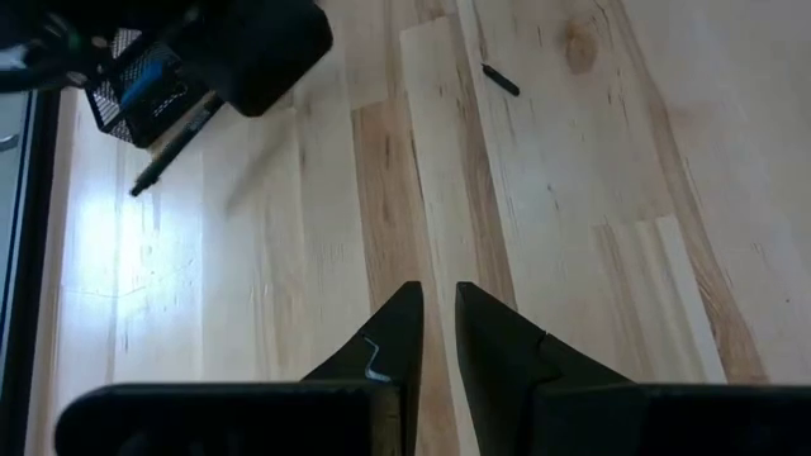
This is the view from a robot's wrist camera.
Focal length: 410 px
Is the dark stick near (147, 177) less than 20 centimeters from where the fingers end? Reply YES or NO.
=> NO
